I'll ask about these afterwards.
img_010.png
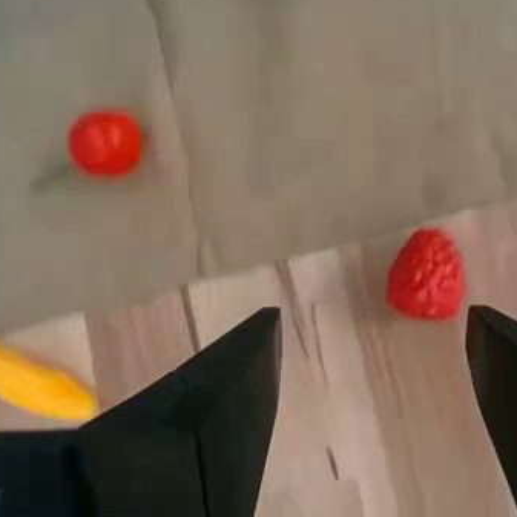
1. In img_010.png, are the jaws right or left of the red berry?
left
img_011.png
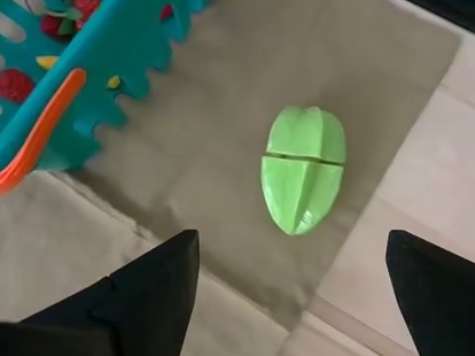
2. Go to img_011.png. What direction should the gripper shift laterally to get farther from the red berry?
right
